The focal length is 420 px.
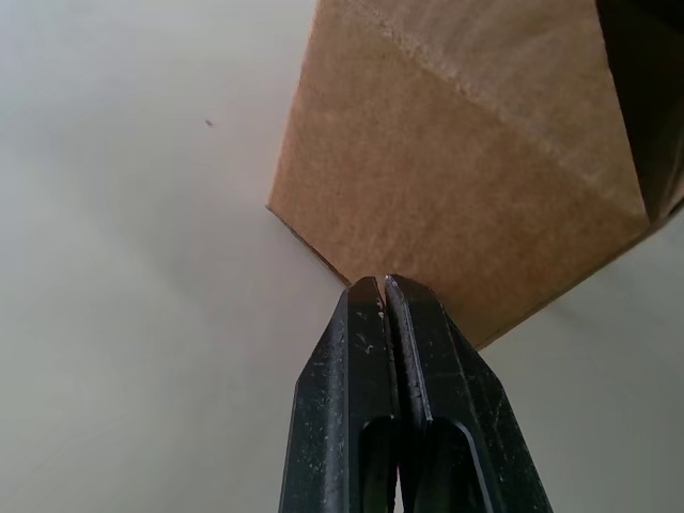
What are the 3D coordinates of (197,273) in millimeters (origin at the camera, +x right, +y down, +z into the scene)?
(-36, 4, 105)

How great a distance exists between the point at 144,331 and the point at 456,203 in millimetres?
73

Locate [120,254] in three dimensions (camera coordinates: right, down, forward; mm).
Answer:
(-53, 0, 101)

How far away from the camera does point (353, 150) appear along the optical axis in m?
0.086

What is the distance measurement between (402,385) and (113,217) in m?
0.084

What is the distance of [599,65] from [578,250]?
2.8 cm

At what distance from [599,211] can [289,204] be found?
7.5 cm

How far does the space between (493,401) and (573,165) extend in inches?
1.46

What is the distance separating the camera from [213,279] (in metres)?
0.105

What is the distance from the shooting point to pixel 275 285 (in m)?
0.110

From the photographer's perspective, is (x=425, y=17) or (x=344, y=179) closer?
(x=425, y=17)

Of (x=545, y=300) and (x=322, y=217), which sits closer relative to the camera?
(x=545, y=300)

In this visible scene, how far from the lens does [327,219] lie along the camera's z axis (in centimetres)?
10.5

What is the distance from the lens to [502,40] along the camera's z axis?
6.2 cm

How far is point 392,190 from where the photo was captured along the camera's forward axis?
85mm

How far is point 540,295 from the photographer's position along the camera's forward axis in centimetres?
7.6

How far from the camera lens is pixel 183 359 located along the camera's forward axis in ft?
0.306

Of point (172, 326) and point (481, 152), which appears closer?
point (481, 152)

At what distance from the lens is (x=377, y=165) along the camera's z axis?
0.275 feet

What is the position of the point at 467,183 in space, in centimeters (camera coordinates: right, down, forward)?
(2.2, -1.3, 7.3)

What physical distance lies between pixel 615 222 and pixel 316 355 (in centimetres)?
5.0
